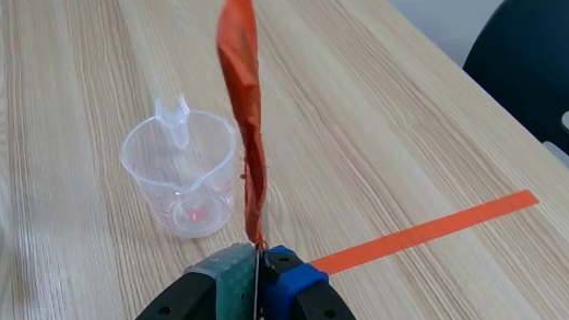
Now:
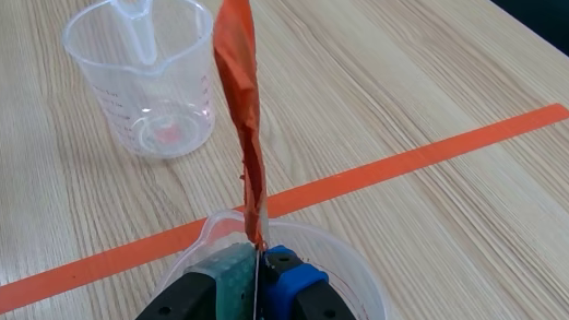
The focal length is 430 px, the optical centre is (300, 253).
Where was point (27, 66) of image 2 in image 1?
[83, 145]
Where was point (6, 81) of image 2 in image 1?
[66, 160]
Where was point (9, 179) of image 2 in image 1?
[70, 250]
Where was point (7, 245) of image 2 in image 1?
[70, 307]
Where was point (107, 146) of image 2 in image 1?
[147, 223]
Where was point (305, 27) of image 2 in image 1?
[314, 111]
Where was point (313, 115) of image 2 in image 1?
[316, 197]
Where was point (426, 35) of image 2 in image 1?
[418, 120]
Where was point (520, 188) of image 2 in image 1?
[484, 270]
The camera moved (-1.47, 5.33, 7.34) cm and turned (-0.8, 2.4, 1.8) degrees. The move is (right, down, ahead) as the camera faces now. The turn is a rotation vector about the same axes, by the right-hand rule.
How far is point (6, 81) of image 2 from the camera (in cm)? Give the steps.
Match in image 1: (66, 160)
Lens distortion: too large to triangulate
Estimated depth: about 37.4 cm
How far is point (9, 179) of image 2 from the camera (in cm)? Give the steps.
Match in image 1: (70, 250)
Lens distortion: small
Without the rotation = (70, 250) rotated by (0.8, -2.4, -1.8) degrees = (46, 252)
Parallax in y = 252 - 179 = 73 px
Pixels from centre = 252 - 253 = -1 px
Depth = (focal length * move down - pixels from centre * move ahead) / parallax = (430 * 5.33 - (-1) * 7.34) / 73 = (2291.9 - (-7.34)) / 73 = 2299.24 / 73 = 31.5 cm
